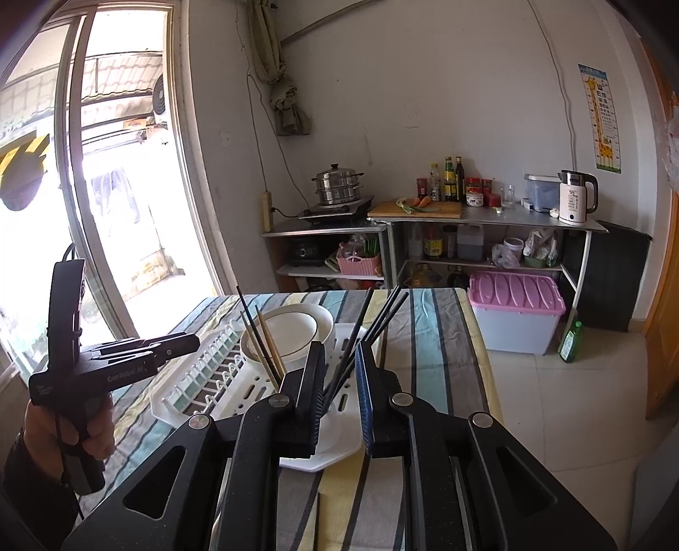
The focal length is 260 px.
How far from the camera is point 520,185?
1134 millimetres

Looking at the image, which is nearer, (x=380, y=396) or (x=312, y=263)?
(x=380, y=396)

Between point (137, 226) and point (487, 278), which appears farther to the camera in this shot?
point (137, 226)

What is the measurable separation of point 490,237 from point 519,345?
2.087 feet

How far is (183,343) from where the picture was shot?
0.211 m

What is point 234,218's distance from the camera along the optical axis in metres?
1.286

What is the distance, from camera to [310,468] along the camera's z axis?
24.2 centimetres

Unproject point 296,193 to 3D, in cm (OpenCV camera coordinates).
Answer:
(-28.1, -62.2, 169.9)

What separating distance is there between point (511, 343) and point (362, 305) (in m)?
1.037

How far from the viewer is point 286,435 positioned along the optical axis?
0.218 ft

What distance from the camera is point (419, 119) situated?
48.91 inches

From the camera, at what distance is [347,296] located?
24.34 inches

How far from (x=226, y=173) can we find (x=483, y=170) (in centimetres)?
140.2

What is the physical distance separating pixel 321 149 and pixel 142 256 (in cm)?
299.2

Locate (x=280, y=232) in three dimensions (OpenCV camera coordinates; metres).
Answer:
(-0.312, -0.285, 1.395)

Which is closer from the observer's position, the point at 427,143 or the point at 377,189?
the point at 427,143

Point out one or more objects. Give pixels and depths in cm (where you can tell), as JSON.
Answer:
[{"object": "pink-lidded bin", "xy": [514, 313], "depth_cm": 102.0}, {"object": "wooden chopsticks", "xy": [267, 339], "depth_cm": 31.0}, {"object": "thin dark stick", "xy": [316, 528]}, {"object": "black chopsticks", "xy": [377, 324]}]

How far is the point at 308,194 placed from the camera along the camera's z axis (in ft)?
5.737
